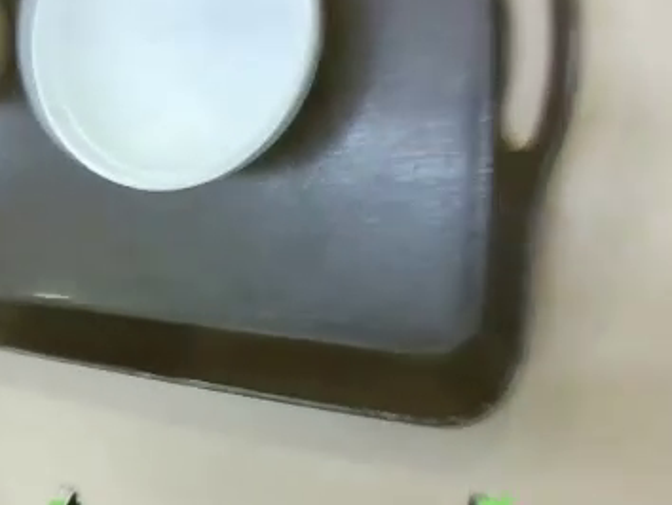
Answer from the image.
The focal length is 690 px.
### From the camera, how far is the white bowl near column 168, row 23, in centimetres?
26.8 centimetres.

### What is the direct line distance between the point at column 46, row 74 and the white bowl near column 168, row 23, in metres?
0.054 metres.

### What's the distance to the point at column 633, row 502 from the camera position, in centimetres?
25.7 centimetres.

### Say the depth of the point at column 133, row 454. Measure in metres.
0.329 metres.

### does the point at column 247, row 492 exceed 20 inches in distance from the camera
No.

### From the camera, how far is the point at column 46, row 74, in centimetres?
24.9 centimetres.

